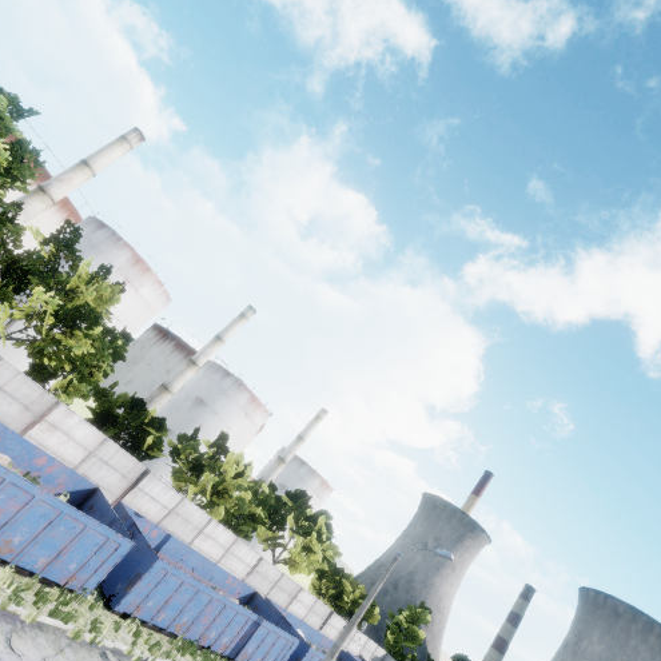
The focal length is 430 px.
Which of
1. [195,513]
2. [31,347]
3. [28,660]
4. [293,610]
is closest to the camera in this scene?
[28,660]

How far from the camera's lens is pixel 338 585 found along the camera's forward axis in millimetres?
40423

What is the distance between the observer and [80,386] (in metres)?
25.0

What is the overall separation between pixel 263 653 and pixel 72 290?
2085 centimetres

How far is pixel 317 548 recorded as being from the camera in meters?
35.4

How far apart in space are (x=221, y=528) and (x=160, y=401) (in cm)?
3242

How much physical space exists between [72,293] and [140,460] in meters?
10.1

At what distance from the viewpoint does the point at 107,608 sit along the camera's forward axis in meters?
14.6

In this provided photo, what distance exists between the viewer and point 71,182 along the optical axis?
42.3m

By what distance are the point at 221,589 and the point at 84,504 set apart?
10421 millimetres

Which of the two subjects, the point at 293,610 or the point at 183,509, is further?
the point at 293,610

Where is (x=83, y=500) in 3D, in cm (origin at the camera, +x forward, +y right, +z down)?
(1723, -1023, 707)

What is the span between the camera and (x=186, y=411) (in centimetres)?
5933

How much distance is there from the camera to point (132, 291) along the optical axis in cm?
4818

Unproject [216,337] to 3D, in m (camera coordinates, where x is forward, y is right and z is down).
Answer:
(58.84, -15.67, 1.17)

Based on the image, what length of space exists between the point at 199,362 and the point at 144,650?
45024mm

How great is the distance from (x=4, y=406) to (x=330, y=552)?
28674mm

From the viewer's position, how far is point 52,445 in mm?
18599

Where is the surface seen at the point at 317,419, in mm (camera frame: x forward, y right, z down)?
(73501, -2415, 15870)

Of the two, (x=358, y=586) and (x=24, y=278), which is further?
(x=358, y=586)

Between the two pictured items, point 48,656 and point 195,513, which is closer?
point 48,656

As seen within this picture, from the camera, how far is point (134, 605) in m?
15.0

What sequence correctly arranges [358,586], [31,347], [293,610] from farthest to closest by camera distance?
[358,586] → [293,610] → [31,347]
